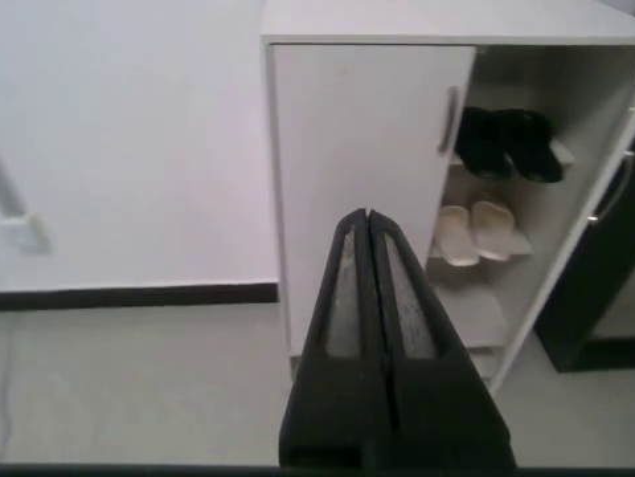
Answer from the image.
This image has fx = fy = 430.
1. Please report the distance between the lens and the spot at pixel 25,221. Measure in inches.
The spot at pixel 25,221 sits about 33.5 in away.
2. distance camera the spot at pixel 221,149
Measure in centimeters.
Roughly 79.5 cm from the viewpoint.
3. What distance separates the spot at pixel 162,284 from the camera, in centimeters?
About 101.2 cm from the camera.
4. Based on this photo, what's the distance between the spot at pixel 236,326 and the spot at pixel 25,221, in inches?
18.5 in or so.
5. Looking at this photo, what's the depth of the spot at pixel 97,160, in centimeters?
79.6 cm from the camera.
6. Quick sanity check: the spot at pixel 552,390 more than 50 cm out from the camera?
Yes
